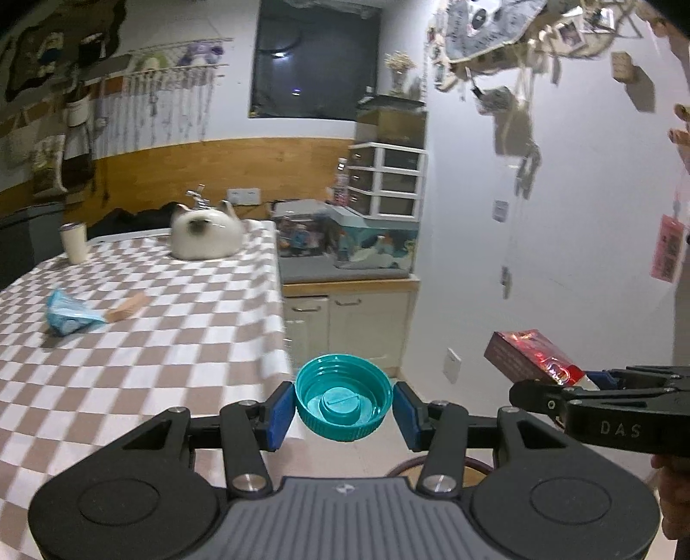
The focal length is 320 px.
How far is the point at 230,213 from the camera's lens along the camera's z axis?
649 millimetres

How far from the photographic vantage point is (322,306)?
4.077 ft

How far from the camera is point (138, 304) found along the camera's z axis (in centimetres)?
41.7

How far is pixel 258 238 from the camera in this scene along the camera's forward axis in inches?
29.27

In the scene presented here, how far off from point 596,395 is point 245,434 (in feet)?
0.48

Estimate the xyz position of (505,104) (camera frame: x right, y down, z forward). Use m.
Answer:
(0.401, -0.525, 0.602)

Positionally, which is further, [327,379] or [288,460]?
[288,460]

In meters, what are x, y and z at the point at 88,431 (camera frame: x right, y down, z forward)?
(-0.228, 0.104, 0.204)

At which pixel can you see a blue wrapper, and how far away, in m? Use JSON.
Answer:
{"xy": [69, 317], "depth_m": 0.318}

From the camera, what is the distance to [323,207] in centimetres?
139.5

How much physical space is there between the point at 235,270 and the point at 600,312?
28.30 inches

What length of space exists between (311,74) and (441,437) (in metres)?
1.87

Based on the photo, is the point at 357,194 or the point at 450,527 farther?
the point at 357,194

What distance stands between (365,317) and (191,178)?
3.713 feet

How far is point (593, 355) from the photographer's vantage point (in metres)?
0.51

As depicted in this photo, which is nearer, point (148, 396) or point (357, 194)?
point (148, 396)

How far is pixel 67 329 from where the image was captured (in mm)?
327

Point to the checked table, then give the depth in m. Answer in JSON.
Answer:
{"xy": [181, 345], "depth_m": 0.346}

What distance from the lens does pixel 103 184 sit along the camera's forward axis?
127.1 cm
